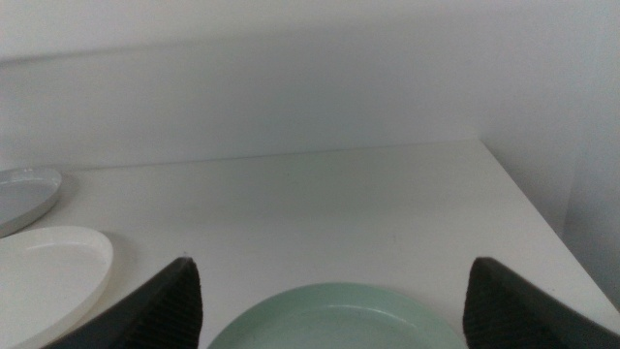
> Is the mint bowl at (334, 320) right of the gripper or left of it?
right
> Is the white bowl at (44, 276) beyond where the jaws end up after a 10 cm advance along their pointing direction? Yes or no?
yes
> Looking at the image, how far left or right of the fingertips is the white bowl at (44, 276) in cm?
left 26.8
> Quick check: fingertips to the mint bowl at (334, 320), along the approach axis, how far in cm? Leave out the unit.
18.5
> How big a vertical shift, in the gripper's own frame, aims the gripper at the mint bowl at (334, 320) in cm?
down 15.3
